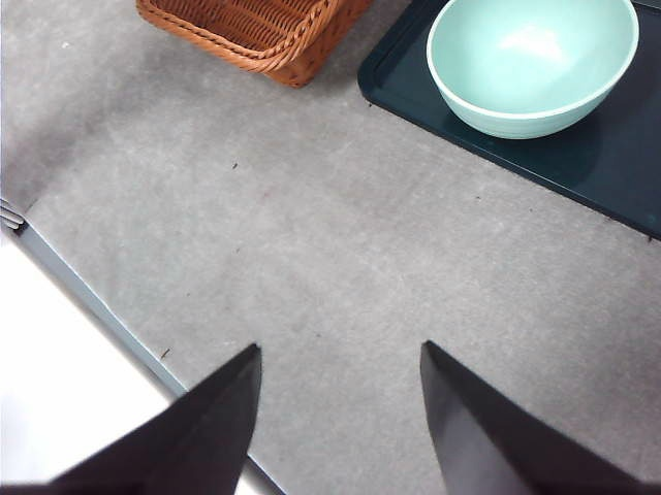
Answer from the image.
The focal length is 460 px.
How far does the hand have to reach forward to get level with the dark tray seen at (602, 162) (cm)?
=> 19.6 centimeters.
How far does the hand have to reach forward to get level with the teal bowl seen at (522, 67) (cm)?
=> 26.2 centimeters.
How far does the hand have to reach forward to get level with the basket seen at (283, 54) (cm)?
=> 26.3 centimeters.
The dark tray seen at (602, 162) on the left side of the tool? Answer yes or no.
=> No.
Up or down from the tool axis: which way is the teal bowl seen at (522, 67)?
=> Up.
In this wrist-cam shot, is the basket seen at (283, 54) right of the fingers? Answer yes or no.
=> No.
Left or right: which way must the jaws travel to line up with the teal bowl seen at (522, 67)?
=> Right.
